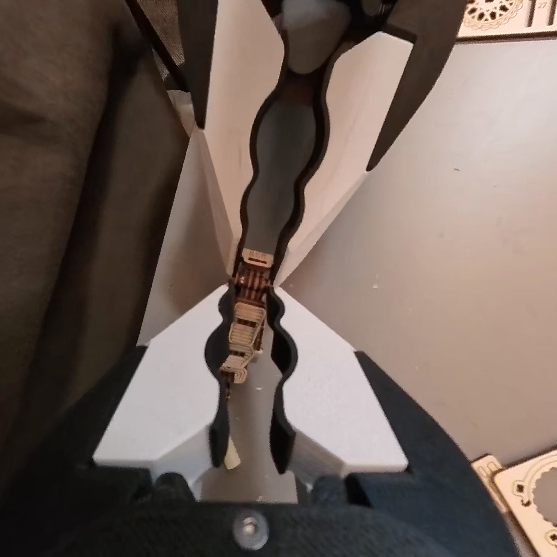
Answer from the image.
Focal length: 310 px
Give me the range from the camera to point (96, 331). I need it in metres. Leave out the unit.
0.202

What's the distance from my viewpoint to point (414, 80) in metres? Leave out the unit.
0.123

what is distance of point (192, 447) to the camera
I need it in metres. Leave out the unit.
0.062

Estimate depth: point (129, 517). I need it in metres. Leave out the unit.
0.045

What distance separates point (113, 480) from the camera in metres? Leave out the unit.
0.053

how far between point (192, 447) and point (113, 480)
I need it in metres. Leave out the unit.
0.016

Find the distance between point (124, 60) and the camera. I need it in metres. Leave out the unit.
0.211

